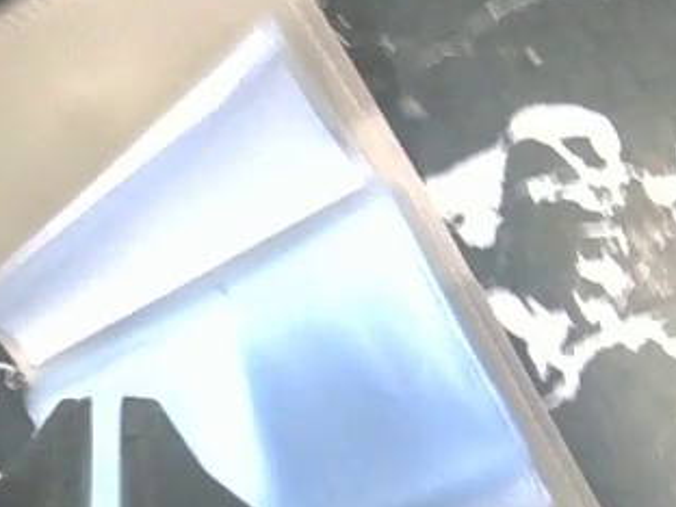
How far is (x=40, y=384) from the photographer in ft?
0.722

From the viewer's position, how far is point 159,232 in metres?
0.209

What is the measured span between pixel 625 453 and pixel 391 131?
0.263 feet

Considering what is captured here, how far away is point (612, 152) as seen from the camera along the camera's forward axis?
205 mm

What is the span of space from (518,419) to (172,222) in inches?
3.27

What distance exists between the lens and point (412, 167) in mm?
211

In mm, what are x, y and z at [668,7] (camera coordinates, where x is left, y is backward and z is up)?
(-62, -205, 48)

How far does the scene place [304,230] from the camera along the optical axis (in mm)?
204

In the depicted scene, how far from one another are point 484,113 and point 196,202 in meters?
0.063

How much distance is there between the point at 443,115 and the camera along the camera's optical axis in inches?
8.31

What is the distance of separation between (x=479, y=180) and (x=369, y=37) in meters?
0.040

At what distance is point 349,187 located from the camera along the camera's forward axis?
20.6cm

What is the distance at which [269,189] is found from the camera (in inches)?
8.06

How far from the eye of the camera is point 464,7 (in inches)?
8.33

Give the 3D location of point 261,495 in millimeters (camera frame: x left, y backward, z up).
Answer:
(16, -199, -51)

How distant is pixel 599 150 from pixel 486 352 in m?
0.046

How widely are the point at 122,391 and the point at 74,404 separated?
0.248 feet

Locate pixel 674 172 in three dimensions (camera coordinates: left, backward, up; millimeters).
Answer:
(-63, -202, 15)
